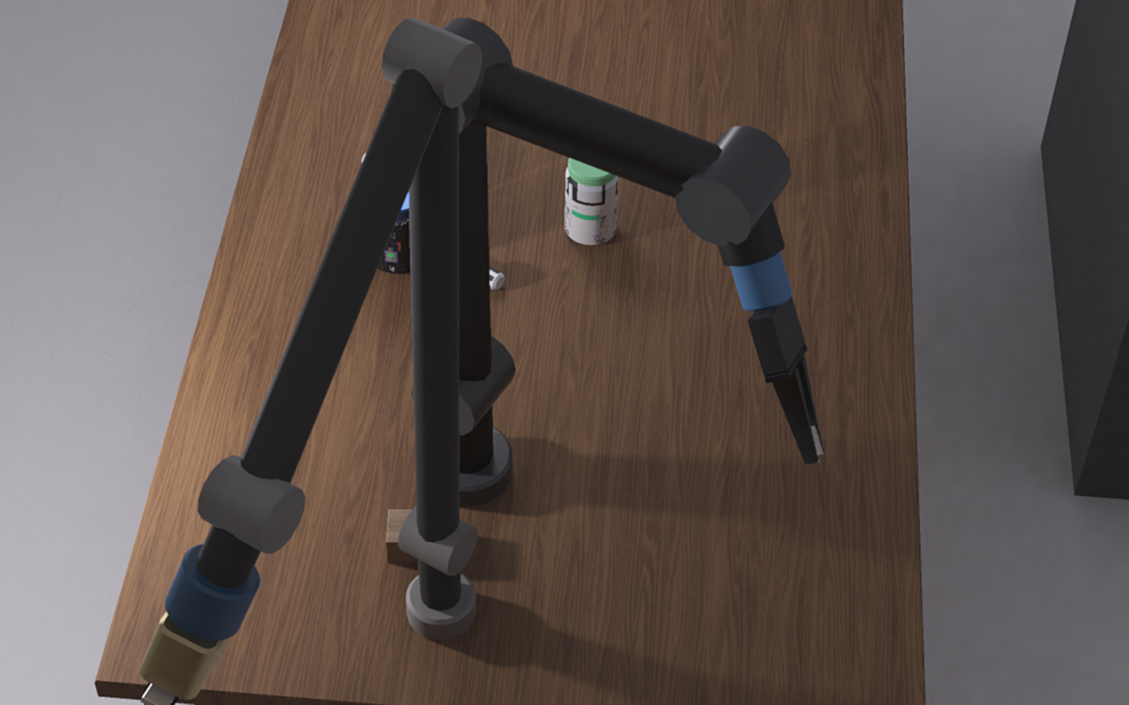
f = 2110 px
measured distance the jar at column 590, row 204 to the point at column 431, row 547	0.6 m
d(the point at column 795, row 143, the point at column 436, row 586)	0.9 m
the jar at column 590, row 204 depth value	2.6 m
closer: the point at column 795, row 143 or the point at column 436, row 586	the point at column 436, row 586
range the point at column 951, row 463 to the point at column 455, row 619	1.4 m
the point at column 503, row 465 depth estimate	2.4 m
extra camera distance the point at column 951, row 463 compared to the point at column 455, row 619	1.2 m
